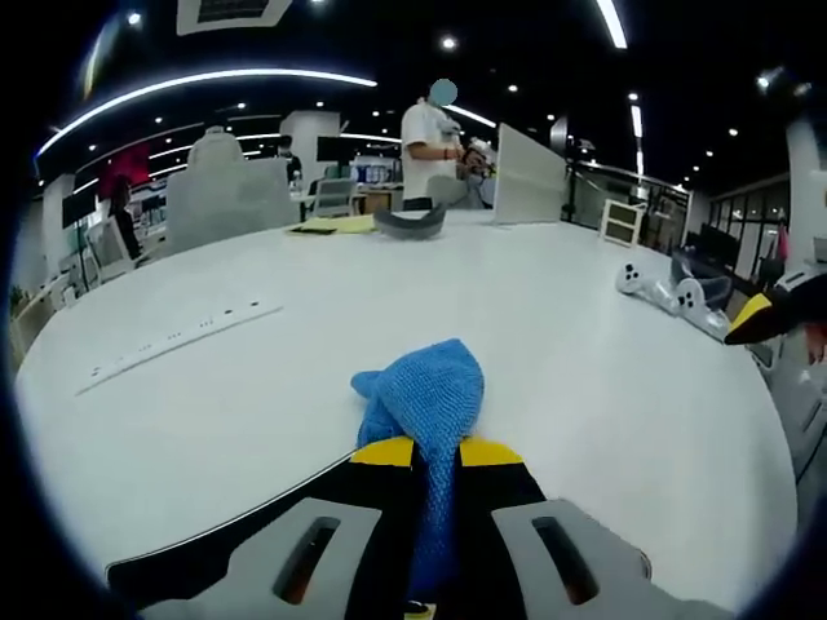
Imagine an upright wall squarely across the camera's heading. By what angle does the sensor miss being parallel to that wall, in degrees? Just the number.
26
